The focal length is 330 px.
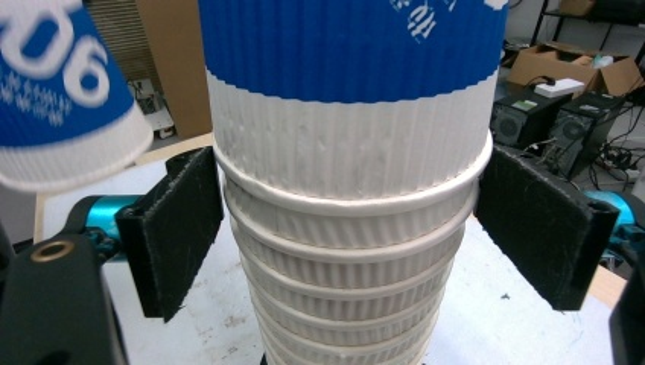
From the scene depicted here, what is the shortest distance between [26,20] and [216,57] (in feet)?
0.411

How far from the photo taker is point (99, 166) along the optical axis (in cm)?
16.8

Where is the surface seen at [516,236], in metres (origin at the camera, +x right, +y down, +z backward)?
(0.051, 0.014, -0.087)

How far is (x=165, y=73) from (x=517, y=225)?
2.002 metres

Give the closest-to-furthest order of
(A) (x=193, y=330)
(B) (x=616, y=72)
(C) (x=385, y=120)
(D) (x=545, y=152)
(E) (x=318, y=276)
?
(C) (x=385, y=120)
(E) (x=318, y=276)
(A) (x=193, y=330)
(D) (x=545, y=152)
(B) (x=616, y=72)

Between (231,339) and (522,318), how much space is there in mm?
297

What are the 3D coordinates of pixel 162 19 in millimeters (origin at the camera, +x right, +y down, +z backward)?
(-793, -808, -1625)

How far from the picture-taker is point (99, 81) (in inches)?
6.24

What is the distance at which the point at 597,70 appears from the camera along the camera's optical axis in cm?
209.6

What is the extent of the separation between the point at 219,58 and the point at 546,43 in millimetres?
3441

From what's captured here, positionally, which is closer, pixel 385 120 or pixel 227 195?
pixel 385 120

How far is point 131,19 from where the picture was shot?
84.24 inches

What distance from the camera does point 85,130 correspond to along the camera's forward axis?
15.8 cm

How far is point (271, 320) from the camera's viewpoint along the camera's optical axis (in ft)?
0.339

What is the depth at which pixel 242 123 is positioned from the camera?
6.6 cm

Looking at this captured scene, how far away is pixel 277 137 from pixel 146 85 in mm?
2538

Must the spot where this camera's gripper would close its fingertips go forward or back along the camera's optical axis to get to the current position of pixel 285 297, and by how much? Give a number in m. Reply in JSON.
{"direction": "back", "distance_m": 0.023}

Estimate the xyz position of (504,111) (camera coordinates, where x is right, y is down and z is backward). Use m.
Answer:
(0.850, -0.328, -1.535)

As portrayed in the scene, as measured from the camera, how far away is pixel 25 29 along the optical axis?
0.132 meters

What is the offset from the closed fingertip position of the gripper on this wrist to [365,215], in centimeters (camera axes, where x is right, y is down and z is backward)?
(0.0, 0.0, 4.5)

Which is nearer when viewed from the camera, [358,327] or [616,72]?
[358,327]

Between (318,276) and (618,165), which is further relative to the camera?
(618,165)

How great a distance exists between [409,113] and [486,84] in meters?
0.020

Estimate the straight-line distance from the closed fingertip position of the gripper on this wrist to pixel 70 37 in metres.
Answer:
0.141

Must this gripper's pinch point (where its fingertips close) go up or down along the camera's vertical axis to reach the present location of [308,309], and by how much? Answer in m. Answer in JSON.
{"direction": "down", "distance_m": 0.028}

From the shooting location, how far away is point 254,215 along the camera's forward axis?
79mm

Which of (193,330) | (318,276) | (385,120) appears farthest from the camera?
(193,330)
